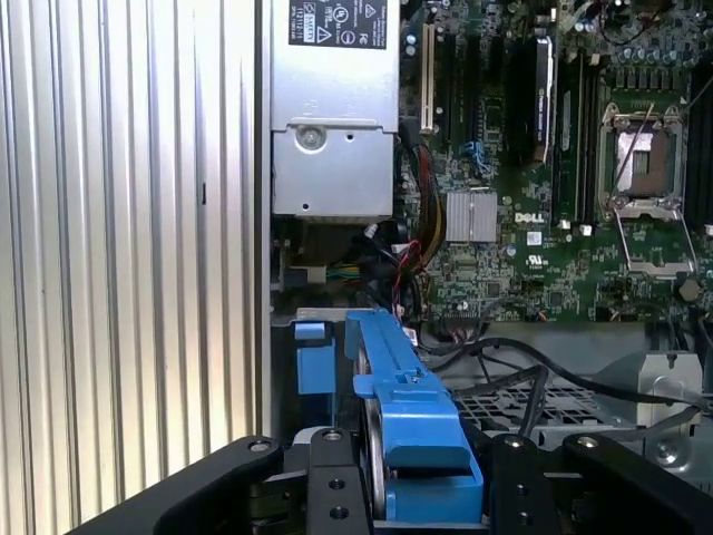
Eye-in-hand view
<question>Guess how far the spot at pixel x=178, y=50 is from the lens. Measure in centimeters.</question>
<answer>37.8 cm</answer>
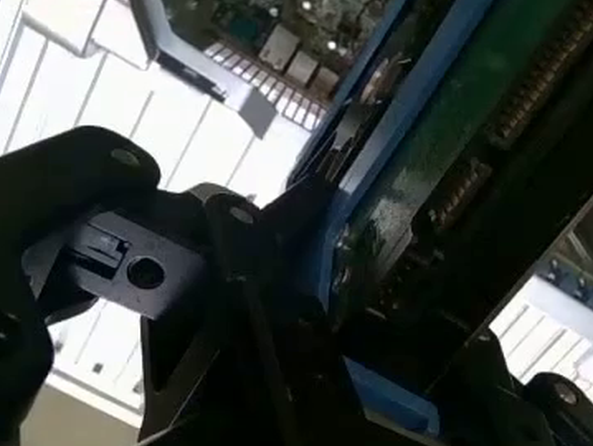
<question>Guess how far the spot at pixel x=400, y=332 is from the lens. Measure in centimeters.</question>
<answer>11.6 cm</answer>
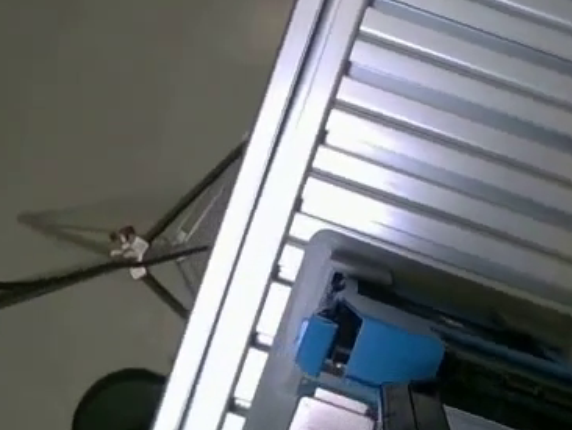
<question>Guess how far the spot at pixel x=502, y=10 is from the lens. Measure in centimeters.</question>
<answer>33.4 cm</answer>
